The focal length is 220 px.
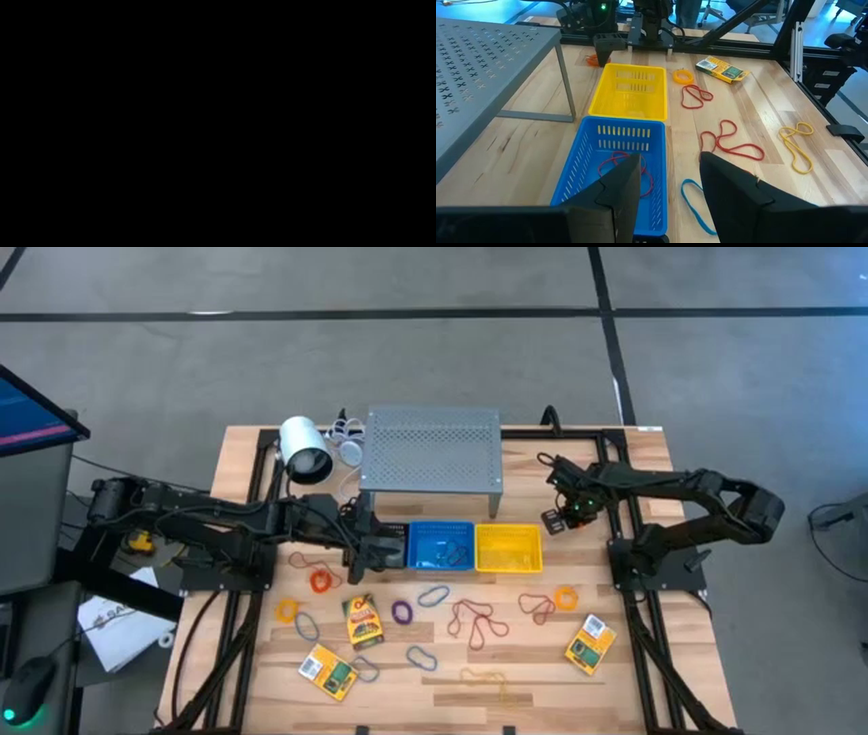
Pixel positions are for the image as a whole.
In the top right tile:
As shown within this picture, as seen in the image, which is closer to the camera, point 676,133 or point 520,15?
point 676,133

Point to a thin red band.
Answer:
(650, 180)

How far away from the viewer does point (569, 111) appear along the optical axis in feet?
1.30

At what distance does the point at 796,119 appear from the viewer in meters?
0.43

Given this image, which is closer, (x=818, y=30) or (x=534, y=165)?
(x=534, y=165)

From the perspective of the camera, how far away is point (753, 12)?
531 millimetres

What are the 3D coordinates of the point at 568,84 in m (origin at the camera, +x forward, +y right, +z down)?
(0.333, -0.129, -0.060)

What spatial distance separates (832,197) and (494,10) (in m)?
4.01

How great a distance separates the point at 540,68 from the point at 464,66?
12.40 inches

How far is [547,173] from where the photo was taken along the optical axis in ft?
0.98

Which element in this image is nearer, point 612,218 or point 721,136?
point 612,218

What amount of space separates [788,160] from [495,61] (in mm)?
412

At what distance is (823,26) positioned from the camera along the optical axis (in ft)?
10.49

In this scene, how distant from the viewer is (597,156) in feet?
1.05

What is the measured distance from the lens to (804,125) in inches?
16.47

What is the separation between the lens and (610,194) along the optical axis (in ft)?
0.21

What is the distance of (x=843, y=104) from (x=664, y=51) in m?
2.18

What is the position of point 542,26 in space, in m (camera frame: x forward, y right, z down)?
(0.637, -0.326, -0.287)
